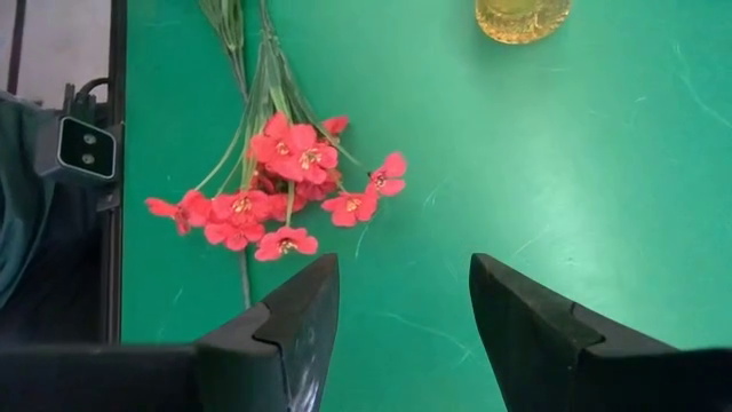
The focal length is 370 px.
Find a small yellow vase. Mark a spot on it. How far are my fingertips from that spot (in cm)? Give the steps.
Where the fingertips would meet: pixel (407, 271), depth ≈ 10.9 cm
Small yellow vase: pixel (517, 22), depth ≈ 23.3 cm
Forward = object depth - fingertip depth = 23.3 - 10.9 = 12.4 cm
Right of the fingertips ≈ 8.2 cm
Down from the fingertips ≈ -13.6 cm
Straight-line distance = √(forward² + right² + down²) = √(12.4² + 8.2² + (-13.6)²) = 20.1 cm
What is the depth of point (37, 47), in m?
1.798
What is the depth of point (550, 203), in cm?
22.6
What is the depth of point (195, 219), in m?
0.242
